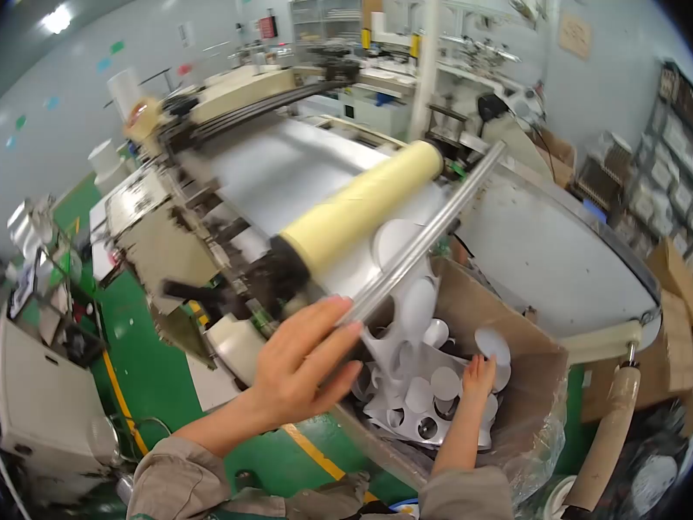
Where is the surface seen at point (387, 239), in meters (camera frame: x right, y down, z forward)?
(0.070, -0.035, 0.454)

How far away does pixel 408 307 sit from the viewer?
0.508 metres

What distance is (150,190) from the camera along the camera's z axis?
409 millimetres

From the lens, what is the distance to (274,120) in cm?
78.3

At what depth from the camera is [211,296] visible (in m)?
0.311

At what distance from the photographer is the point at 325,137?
0.676 meters

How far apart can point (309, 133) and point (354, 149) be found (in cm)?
15.3

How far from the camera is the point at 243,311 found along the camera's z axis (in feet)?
1.085

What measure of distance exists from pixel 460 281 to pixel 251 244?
0.607m

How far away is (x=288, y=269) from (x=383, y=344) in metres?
0.225

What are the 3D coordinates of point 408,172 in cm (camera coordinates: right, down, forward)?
(11.2, -15.8, 45.6)

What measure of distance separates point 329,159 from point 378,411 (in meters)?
0.683

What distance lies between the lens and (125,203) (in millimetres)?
382

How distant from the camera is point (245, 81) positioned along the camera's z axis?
64.8 centimetres

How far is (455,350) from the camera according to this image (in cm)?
91.2

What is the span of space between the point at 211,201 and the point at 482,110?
1135 millimetres

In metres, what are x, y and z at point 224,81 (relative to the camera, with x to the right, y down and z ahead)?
(-0.395, -0.588, 0.664)
